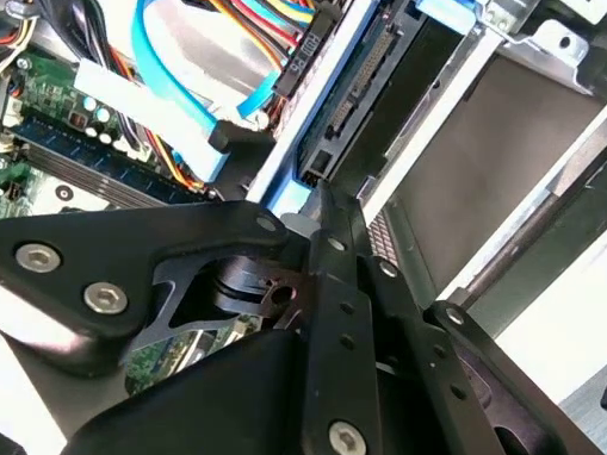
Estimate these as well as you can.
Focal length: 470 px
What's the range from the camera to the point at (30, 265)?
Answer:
6.9 cm
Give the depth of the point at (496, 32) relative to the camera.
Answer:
14.3 cm
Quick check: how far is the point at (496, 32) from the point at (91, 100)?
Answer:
23.5 cm
